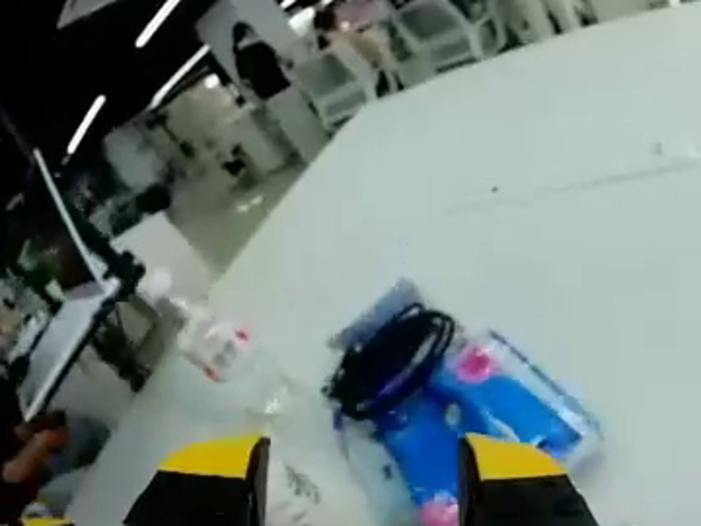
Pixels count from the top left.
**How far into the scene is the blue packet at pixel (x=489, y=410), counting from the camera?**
Roughly 8.8 inches.

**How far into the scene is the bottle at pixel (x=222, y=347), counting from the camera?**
Roughly 13.4 inches.

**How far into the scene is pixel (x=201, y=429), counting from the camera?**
Roughly 16.9 inches.

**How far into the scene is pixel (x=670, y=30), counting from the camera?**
Roughly 19.1 inches.

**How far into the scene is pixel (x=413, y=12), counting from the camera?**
Roughly 89.1 inches.

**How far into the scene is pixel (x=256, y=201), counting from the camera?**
Roughly 153.9 inches.

